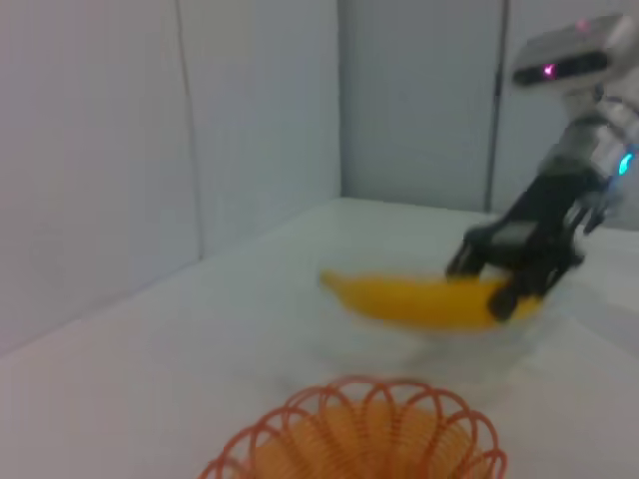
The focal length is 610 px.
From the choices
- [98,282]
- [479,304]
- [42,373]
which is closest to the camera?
[479,304]

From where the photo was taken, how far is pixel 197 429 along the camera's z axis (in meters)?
0.419

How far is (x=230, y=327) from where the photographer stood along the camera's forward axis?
572mm

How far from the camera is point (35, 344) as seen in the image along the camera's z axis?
54.6 centimetres

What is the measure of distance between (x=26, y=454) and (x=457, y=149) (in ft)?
2.433

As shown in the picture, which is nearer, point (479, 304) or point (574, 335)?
point (479, 304)

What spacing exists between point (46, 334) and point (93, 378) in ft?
0.344

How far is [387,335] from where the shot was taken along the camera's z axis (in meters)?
0.550

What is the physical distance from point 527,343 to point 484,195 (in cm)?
45.3

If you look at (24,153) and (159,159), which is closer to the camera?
(24,153)

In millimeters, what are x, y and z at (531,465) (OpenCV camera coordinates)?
(135, 138, 379)

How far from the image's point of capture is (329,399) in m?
0.396

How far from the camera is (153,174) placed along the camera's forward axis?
653 mm

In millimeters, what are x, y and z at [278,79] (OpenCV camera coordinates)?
(-48, -225, 840)

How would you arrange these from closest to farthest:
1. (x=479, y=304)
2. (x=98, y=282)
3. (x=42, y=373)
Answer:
(x=479, y=304) < (x=42, y=373) < (x=98, y=282)

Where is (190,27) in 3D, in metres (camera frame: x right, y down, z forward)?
(-0.135, -0.237, 0.675)

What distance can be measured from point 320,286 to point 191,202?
186mm

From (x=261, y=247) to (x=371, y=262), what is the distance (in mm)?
153

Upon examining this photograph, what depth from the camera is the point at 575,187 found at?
18.09 inches

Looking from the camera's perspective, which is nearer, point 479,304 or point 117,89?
point 479,304

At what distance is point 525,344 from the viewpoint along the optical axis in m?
0.530

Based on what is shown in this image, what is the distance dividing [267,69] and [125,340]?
0.427 metres

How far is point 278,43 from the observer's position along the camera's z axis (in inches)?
32.64
